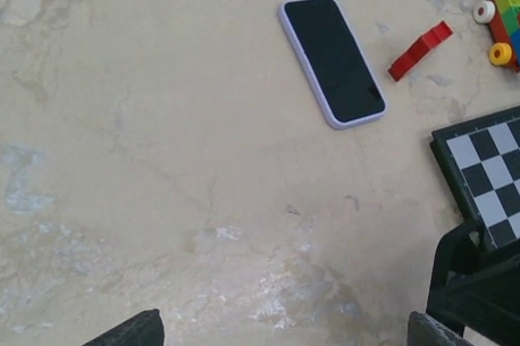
Operator: How far should I advance the hand so its fingertips are level with the phone case at (x=337, y=125)? Answer in a sentence.
Robot: The phone case at (x=337, y=125) lies ahead of the gripper tips, along the gripper axis, by 342 millimeters.
Operator: Sideways move to line up with the phone case at (x=337, y=125), please. Answer in a sentence.
Robot: Laterally, the phone case at (x=337, y=125) lies away from the gripper tips by 37 millimeters right.
